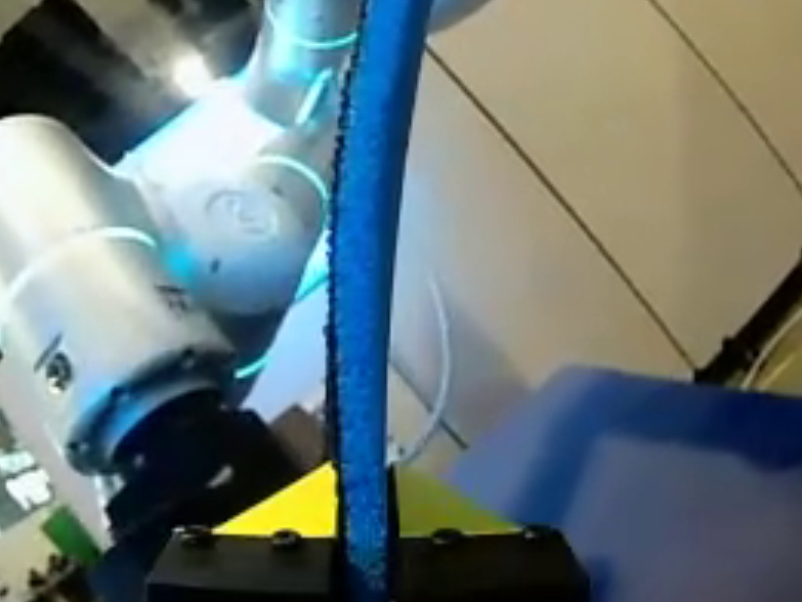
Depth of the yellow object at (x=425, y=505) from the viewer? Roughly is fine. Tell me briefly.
Looks like 10 cm.

